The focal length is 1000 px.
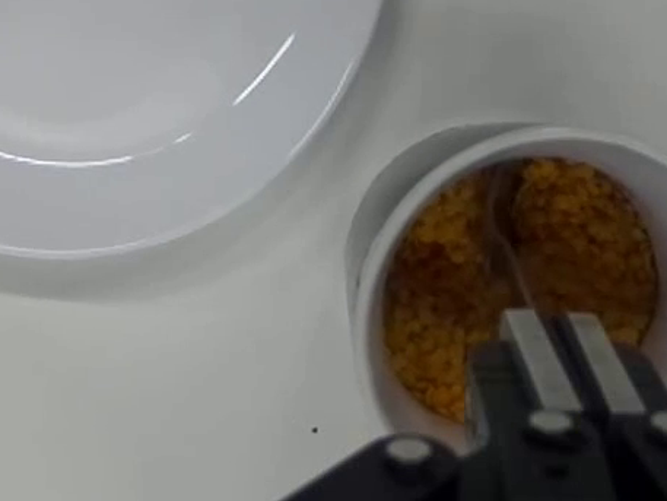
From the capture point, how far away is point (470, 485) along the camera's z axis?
12.2 centimetres

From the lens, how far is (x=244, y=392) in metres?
0.314

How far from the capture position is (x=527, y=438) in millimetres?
120

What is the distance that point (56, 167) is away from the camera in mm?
297

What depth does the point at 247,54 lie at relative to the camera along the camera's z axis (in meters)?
0.295

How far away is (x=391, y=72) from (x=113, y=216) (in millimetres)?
94

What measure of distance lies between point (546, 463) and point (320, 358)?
202 mm

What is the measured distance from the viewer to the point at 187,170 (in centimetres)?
29.6

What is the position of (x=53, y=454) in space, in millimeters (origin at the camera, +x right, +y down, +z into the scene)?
(-88, 64, 316)

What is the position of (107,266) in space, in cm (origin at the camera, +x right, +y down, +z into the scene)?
(-6.9, 0.5, 30.8)

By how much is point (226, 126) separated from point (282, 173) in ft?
0.074

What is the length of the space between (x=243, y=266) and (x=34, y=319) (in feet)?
0.218

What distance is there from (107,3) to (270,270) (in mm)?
92

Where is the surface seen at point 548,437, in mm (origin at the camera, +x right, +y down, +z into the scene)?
(26, 22, 118)

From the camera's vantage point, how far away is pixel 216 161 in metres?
0.295

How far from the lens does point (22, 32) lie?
11.59 inches

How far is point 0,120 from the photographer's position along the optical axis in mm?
297

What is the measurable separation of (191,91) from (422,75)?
69 millimetres
